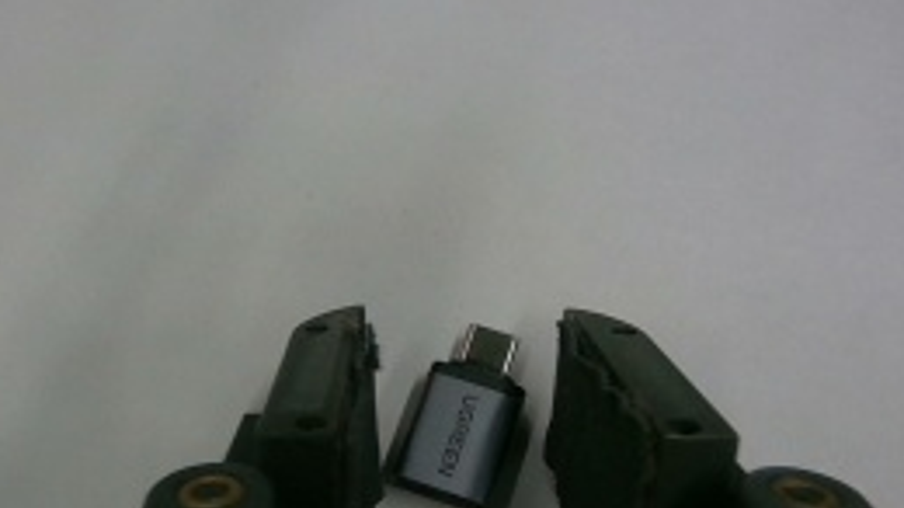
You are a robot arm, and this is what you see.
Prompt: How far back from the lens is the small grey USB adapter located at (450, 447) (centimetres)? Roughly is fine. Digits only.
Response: 10

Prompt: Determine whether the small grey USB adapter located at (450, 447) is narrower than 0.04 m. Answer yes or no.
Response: Yes.

